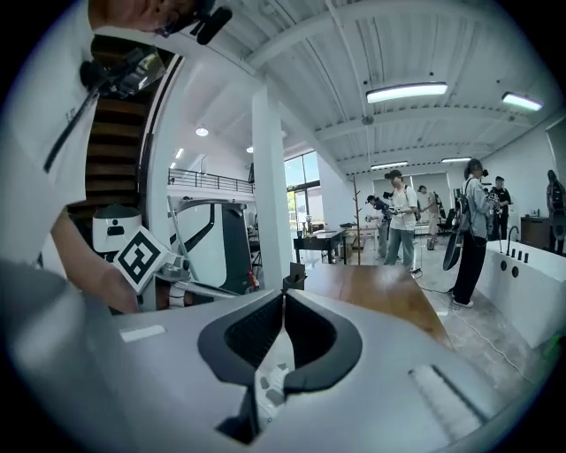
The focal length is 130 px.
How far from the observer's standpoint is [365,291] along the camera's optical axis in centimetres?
50.9

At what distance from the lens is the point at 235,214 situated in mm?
1297

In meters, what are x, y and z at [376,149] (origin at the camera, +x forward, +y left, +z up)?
(3.007, -2.550, 2.072)

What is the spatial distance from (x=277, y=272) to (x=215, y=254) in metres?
0.580

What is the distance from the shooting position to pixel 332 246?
1471 mm

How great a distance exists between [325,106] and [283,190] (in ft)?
6.007

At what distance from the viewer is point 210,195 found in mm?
5639

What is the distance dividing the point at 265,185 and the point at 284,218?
0.348 m

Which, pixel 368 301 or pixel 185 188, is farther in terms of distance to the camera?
pixel 185 188

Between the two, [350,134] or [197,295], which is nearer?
[197,295]

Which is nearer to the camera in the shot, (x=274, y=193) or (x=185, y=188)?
(x=274, y=193)

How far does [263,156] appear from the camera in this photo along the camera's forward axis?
1.164m

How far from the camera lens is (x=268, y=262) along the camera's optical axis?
1.215m

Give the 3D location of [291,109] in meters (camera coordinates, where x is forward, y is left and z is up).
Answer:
(1.555, -0.092, 1.643)

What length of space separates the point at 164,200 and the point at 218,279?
0.801 metres

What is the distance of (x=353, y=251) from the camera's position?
3.663 meters

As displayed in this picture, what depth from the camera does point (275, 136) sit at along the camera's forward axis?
1.184 m
